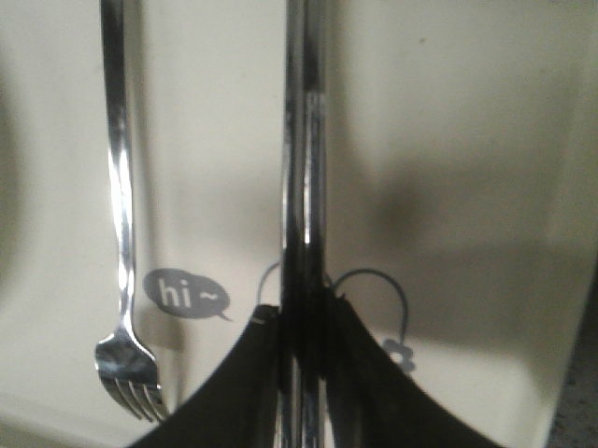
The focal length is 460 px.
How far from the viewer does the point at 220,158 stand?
14.0cm

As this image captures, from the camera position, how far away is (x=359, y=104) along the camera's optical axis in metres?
0.125

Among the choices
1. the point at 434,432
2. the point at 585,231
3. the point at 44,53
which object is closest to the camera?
the point at 434,432

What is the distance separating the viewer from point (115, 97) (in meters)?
0.142

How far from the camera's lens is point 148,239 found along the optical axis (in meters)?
0.156

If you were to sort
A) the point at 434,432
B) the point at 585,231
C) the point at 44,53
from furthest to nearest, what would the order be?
the point at 44,53 → the point at 585,231 → the point at 434,432

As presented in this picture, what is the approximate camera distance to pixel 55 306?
0.575 ft

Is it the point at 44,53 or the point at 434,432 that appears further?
the point at 44,53

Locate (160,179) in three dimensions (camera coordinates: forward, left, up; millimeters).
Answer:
(148, 44, 11)

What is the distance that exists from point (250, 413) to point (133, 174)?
102 mm

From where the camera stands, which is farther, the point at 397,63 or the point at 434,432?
the point at 397,63

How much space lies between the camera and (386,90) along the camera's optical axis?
0.122m

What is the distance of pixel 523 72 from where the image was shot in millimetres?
113

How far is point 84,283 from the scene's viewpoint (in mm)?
168

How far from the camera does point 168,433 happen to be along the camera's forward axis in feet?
0.212

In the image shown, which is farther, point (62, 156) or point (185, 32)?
point (62, 156)

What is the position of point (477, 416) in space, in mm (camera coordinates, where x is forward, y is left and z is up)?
(141, -55, -62)

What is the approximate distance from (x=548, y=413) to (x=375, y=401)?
0.314ft

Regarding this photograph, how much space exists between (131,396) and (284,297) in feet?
0.240

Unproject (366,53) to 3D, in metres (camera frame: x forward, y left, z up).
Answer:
(0.121, -0.018, 0.042)

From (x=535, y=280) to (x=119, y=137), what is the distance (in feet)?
0.425

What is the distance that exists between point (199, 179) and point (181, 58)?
0.036 metres

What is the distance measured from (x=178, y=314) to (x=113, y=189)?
0.048 meters
